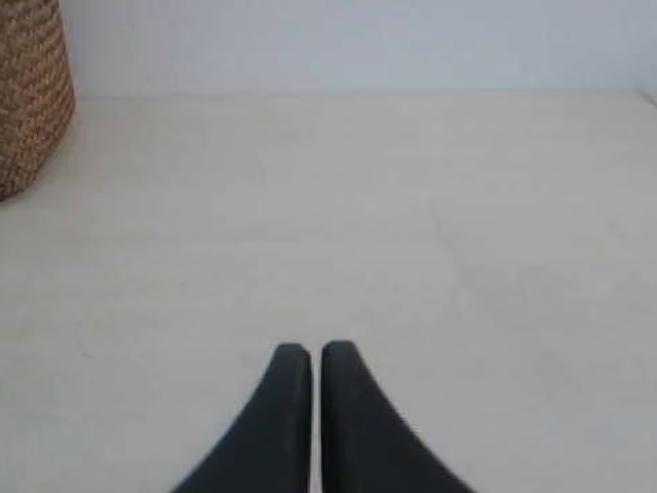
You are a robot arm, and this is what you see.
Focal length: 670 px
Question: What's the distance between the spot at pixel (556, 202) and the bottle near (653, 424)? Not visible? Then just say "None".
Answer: None

Question: If I drew a straight line from the spot at pixel (250, 282) to the spot at pixel (516, 332), how long would it be?
Answer: 16.7 cm

Question: How far away does the pale desk near (459, 265) sit from the point where this was shot? Not visible? Then just say "None".
Answer: 45.3 cm

Question: Find the distance between the spot at pixel (314, 33) and the spot at pixel (366, 470).
Answer: 60.1 cm

